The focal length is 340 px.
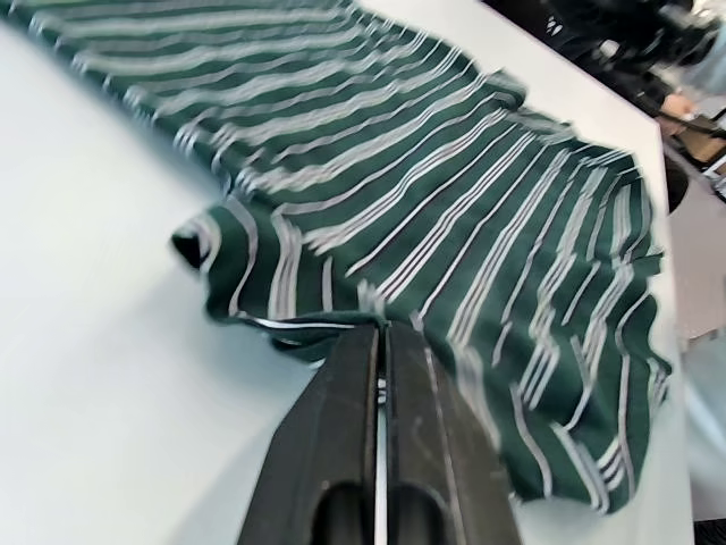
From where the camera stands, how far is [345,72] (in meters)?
0.273

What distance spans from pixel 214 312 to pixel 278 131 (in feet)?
0.390

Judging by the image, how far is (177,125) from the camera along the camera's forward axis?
15.7cm

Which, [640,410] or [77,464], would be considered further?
[640,410]

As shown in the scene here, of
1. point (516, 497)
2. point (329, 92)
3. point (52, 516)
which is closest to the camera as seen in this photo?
point (52, 516)

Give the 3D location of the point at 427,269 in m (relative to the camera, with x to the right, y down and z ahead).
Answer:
(0.028, -0.013, 0.169)

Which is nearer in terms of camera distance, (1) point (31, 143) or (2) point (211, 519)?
(2) point (211, 519)

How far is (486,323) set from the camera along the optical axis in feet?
0.528

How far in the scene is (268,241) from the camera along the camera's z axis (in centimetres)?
12.6

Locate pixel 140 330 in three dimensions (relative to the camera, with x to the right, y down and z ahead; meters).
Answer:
(-0.081, 0.012, 0.120)

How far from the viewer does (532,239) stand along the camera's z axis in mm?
236

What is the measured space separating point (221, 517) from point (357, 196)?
147 millimetres

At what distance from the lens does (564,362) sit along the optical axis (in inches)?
6.15

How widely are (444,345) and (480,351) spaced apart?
0.73 inches

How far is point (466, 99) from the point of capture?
0.333 metres

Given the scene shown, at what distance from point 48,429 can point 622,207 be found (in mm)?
390

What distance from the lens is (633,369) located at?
177 mm

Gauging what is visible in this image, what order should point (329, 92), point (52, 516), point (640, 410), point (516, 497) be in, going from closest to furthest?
point (52, 516), point (516, 497), point (640, 410), point (329, 92)

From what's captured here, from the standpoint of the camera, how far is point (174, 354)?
0.120m

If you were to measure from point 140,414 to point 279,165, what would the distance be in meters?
0.123

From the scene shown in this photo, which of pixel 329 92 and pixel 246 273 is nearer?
pixel 246 273

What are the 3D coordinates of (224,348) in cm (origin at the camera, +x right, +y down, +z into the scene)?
(-5.0, 1.8, 11.6)

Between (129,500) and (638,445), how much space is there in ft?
0.634
